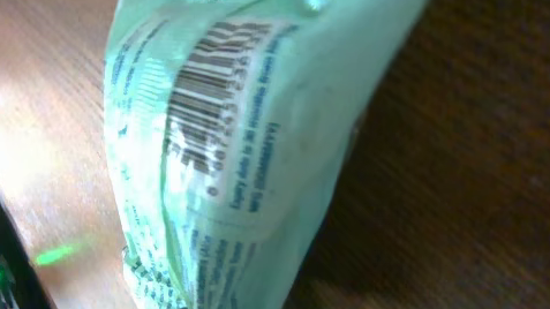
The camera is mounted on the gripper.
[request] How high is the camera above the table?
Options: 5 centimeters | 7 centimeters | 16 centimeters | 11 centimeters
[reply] 7 centimeters
